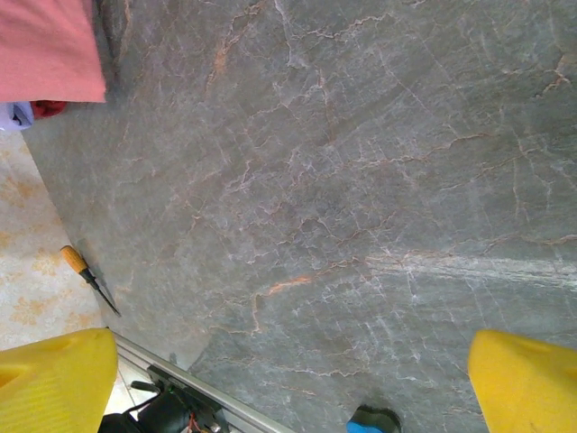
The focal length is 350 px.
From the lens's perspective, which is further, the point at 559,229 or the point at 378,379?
the point at 378,379

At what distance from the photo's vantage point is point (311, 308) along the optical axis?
276 mm

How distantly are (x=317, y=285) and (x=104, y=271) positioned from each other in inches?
18.11

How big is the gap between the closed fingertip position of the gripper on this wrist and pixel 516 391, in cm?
5.1

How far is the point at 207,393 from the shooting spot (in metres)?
0.49

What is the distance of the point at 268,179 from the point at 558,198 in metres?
0.17

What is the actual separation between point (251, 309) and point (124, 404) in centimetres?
65.2

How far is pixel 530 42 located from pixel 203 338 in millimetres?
416

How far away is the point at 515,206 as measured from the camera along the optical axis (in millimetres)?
158

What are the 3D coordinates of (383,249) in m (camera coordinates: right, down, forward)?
(0.055, 0.022, 0.212)

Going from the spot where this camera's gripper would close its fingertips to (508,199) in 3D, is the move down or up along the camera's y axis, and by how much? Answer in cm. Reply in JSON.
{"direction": "up", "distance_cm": 4.1}

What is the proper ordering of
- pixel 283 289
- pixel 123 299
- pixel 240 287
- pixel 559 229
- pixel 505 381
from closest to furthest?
pixel 505 381 < pixel 559 229 < pixel 283 289 < pixel 240 287 < pixel 123 299

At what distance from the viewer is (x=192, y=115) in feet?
0.92

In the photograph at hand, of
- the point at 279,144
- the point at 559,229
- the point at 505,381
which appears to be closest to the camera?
the point at 505,381

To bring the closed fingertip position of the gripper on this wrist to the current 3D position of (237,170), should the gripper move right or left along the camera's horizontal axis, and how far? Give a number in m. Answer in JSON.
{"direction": "left", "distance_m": 0.042}

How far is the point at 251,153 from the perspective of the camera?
0.835 ft

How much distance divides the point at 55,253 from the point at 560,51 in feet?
2.63

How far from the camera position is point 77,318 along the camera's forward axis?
2.335 feet

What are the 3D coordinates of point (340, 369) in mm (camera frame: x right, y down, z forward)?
(39, 125, 281)

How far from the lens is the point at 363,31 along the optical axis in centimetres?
17.2

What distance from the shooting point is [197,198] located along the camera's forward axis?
32.0cm

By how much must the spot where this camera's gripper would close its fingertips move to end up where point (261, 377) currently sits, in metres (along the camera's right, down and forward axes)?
(-0.032, 0.137, 0.275)

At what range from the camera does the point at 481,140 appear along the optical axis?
15.7 cm

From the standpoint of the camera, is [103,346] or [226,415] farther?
[226,415]

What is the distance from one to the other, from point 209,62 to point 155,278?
0.30 meters

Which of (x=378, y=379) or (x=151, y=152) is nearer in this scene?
(x=378, y=379)

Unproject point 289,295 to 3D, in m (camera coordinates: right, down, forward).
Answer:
(-0.002, 0.067, 0.287)
